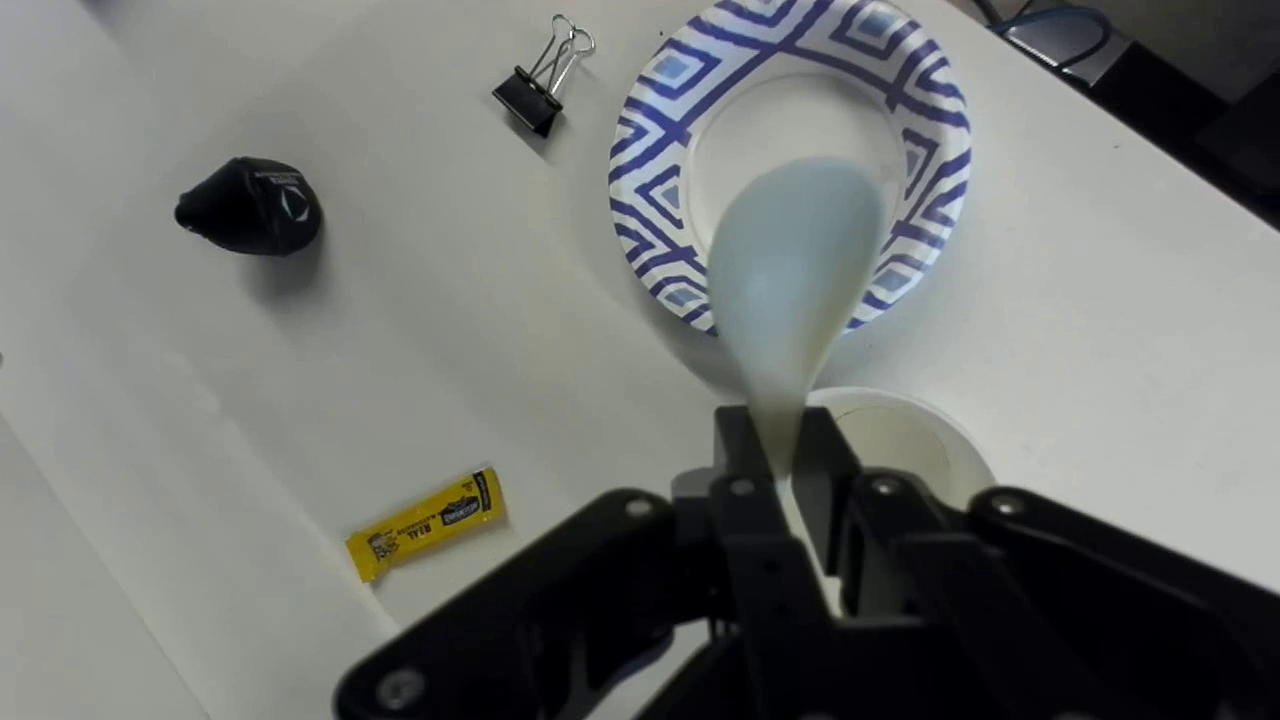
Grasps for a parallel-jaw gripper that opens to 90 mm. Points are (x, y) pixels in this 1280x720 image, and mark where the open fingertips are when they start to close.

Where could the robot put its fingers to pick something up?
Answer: [[252, 273], [273, 141]]

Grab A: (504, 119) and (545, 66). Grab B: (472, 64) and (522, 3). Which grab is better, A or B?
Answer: A

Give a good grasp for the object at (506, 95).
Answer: [[508, 135], [559, 70]]

